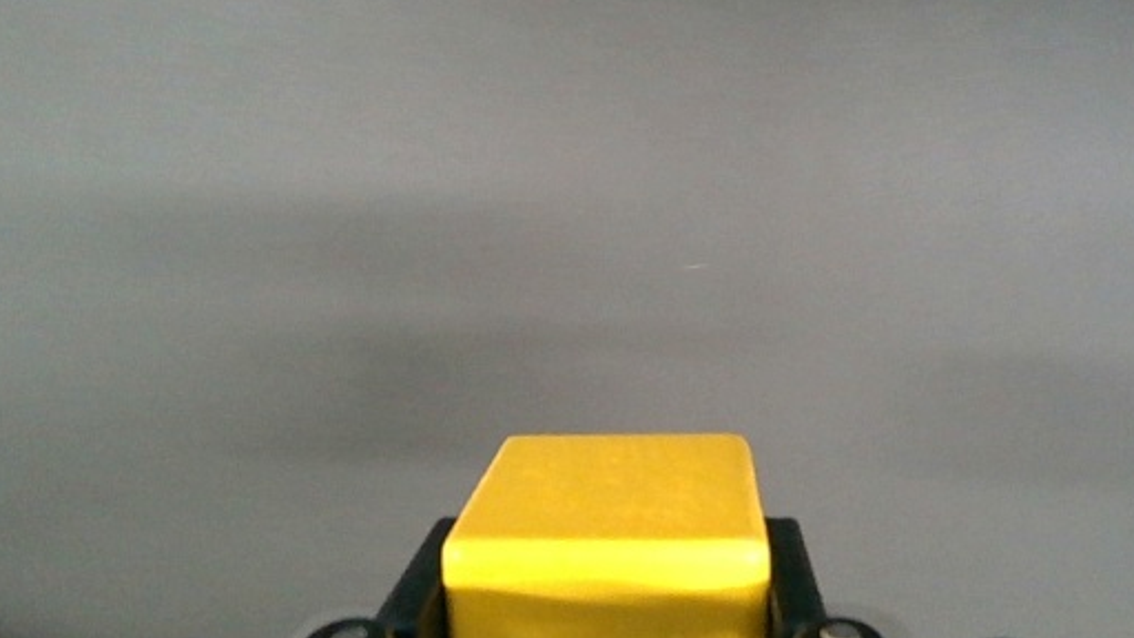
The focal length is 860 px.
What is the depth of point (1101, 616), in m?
0.40
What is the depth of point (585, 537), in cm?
12.5
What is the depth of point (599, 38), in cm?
34.6
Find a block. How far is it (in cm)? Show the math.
Pixel: (607, 566)
Edges: (450, 616), (765, 616)
Size in the image = 765 - 450 = 315 px
Real size ≈ 4.6 cm
Depth = focal length * real size / size in the image = 860 * 4.6 / 315 = 12.6 cm
